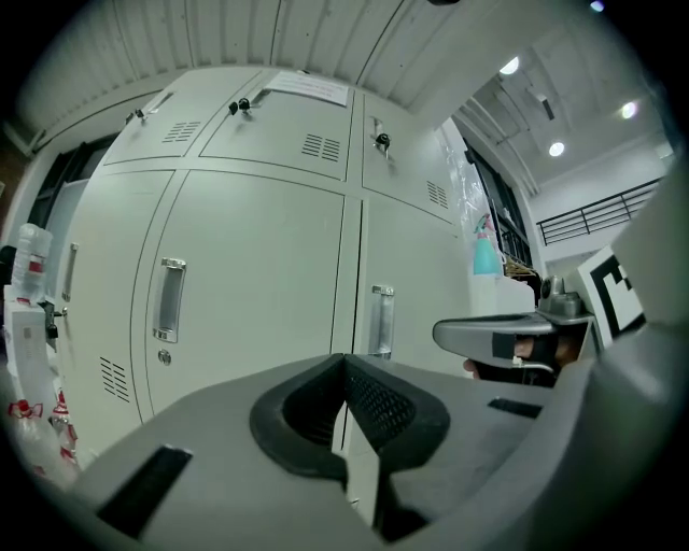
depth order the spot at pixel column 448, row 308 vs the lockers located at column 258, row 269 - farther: spot at pixel column 448, row 308
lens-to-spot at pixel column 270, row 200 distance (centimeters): 21.0
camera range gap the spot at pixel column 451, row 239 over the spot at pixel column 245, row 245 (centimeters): 13.6
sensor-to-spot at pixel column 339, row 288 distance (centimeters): 22.4
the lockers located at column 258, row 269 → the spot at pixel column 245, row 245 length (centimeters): 3.7
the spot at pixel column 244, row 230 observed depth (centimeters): 19.3
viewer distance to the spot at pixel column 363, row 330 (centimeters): 22.1
